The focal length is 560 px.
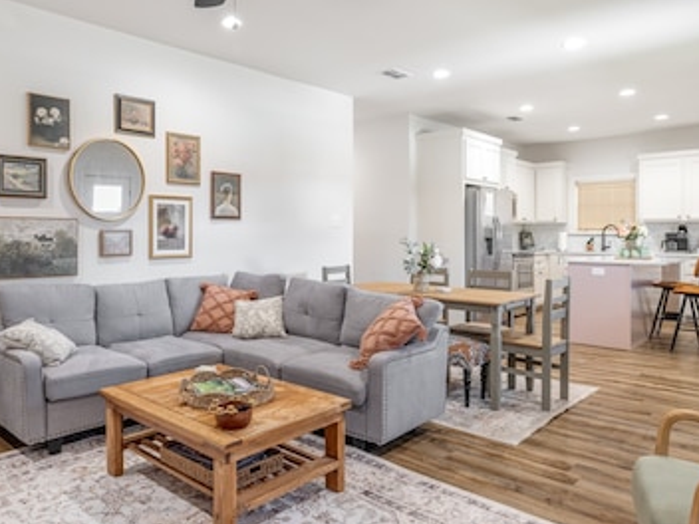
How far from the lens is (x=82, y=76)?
12.7 ft

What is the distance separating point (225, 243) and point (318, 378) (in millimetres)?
2147

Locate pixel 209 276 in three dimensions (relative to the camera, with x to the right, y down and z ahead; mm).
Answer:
(-1250, 128, 4761)

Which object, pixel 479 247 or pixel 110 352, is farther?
pixel 479 247

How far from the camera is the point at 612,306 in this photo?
21.2 feet

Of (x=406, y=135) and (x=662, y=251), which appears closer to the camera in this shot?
(x=406, y=135)

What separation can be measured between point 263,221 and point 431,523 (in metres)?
3.46

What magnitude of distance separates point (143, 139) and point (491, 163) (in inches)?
200

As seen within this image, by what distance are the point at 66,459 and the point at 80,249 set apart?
62.7 inches

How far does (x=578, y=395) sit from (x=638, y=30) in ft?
9.15

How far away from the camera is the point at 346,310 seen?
4.02m

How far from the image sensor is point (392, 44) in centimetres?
460

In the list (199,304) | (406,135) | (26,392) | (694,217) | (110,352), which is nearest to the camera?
(26,392)

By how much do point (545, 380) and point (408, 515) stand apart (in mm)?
1925

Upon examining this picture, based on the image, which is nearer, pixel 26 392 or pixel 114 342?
pixel 26 392

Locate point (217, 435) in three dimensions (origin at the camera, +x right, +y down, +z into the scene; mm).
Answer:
(-554, 712, 2250)

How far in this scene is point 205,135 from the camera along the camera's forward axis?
480 cm

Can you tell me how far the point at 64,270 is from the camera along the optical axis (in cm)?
381

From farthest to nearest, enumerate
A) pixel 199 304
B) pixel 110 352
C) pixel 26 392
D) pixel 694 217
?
1. pixel 694 217
2. pixel 199 304
3. pixel 110 352
4. pixel 26 392

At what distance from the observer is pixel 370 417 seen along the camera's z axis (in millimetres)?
3184

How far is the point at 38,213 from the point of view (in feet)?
12.0

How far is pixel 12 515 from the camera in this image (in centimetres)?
236

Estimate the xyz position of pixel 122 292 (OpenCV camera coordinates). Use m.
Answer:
(-1.71, 0.23, 3.97)
